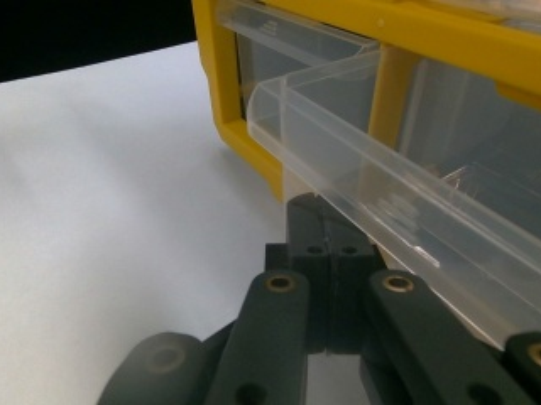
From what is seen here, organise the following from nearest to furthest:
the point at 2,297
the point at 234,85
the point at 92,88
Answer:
the point at 2,297
the point at 234,85
the point at 92,88

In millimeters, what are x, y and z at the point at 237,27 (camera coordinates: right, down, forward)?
(-17, -91, 191)

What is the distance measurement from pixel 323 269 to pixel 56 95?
0.360 m

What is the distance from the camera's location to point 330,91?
10.8cm

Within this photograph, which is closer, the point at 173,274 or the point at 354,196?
the point at 354,196

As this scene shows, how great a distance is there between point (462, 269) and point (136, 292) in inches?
6.08

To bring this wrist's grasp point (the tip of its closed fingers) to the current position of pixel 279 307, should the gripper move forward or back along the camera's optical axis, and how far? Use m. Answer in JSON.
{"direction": "back", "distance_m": 0.046}

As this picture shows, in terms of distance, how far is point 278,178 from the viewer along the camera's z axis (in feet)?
0.690

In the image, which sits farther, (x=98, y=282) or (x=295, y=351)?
(x=98, y=282)

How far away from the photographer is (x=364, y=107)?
0.433 feet

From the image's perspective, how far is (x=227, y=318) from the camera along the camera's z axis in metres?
0.166

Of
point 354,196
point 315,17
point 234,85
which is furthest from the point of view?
point 234,85

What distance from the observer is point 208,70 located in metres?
0.237

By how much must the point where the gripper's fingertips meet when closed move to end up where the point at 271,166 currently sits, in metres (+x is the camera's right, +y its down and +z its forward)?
(-0.012, -0.030, 0.102)

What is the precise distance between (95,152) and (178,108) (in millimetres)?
83

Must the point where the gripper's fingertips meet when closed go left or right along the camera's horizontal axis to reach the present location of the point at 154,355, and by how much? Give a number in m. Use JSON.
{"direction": "left", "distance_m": 0.031}

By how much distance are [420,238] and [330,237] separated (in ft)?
0.072

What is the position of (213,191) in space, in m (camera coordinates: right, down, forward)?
(-0.036, -0.007, 0.235)

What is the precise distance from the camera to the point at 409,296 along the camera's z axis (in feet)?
0.213

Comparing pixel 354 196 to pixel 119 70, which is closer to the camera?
pixel 354 196

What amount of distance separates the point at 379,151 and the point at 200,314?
0.125 meters

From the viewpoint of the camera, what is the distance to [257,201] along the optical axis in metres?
0.226

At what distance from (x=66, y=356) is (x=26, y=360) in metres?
0.016

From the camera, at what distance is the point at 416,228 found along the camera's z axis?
0.229 ft

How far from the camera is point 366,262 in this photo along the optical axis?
0.078 metres

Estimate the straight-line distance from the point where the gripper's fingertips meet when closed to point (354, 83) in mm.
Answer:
51

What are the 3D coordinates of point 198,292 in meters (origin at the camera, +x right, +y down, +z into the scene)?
(-0.034, 0.043, 0.177)
